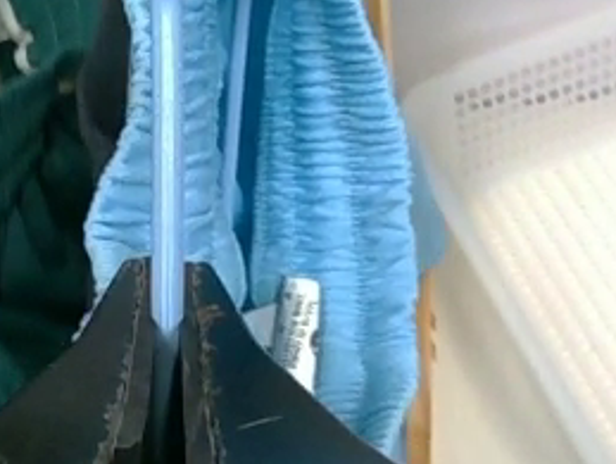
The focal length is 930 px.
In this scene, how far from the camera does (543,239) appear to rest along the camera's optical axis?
0.725 m

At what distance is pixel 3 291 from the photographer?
33.6 cm

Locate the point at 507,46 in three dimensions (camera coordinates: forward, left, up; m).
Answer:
(0.721, -0.151, 0.143)

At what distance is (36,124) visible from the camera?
0.361m

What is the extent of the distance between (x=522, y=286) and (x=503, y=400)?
9.8cm

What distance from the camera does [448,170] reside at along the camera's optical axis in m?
0.732

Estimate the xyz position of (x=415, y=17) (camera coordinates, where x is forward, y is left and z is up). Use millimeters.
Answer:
(707, -81, 164)

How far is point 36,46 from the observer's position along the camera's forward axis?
47.1 cm

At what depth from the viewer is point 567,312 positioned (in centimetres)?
68.9

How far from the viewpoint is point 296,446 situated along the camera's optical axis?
8.4cm

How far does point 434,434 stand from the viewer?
0.632 m

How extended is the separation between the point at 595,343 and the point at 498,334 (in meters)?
0.082

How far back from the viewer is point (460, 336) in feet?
2.183

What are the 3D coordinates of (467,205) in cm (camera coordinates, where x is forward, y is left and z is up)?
(74.9, -12.6, 2.4)
